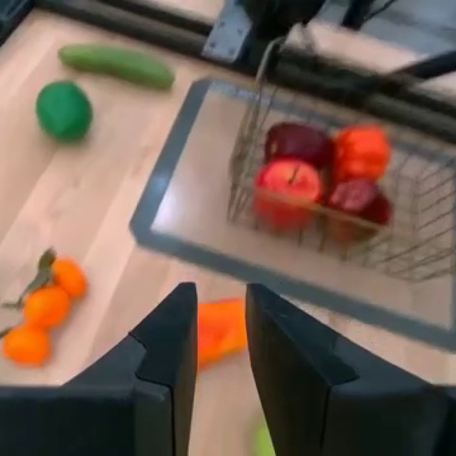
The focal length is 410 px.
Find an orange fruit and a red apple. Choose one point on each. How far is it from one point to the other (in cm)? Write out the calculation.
Orange fruit: pixel (47, 304), depth: about 38.7 cm
Red apple: pixel (289, 185), depth: about 45.0 cm
Gap across the image: about 27.2 cm
Depth gap = 45.0 - 38.7 = 6.3 cm
Total distance = sqrt(gap across the image^2 + depth gap^2) = sqrt(27.2^2 + 6.3^2) = 27.9 cm
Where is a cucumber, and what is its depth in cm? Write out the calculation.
Position in the image: (126, 63)
Opposite edges: (61, 49), (173, 76)
Span in the image = sqrt((173 - 61)^2 + (76 - 49)^2) = 115 px
Actual span: about 16.0 cm
Distance = focal length * actual span / span in the image = 410 * 16.0 / 115 = 57.0 cm
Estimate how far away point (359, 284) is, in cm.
48.6
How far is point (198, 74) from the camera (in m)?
0.610
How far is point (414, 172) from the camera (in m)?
0.571
